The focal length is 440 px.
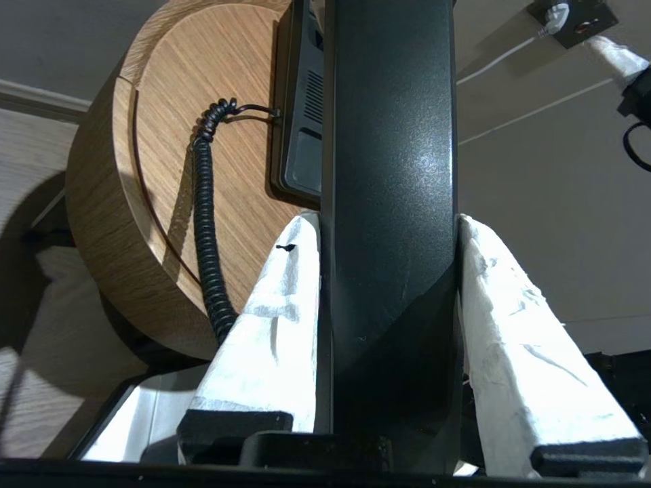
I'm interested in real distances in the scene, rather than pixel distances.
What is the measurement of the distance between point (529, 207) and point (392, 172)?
103.9 centimetres

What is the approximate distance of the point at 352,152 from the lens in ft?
0.34

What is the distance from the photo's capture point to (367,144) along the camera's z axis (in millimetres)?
103

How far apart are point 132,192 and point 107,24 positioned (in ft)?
1.41

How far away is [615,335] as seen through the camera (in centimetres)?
86.2

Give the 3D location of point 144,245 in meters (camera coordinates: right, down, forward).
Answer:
(-0.138, 0.001, 0.344)

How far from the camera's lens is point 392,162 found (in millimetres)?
103

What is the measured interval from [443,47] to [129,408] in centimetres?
66.0

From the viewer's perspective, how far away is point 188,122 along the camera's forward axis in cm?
39.4

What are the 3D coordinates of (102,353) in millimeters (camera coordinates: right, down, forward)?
(-418, 206, 845)

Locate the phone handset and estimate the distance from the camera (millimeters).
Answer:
(390, 135), 104 millimeters

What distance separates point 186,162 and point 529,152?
90.5cm

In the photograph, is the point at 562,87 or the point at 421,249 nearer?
the point at 421,249

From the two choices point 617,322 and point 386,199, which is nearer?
point 386,199

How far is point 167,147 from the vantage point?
37.6 centimetres

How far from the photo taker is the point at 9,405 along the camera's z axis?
0.74 meters

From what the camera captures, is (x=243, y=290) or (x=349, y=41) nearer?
(x=349, y=41)

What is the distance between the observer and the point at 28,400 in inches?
29.80
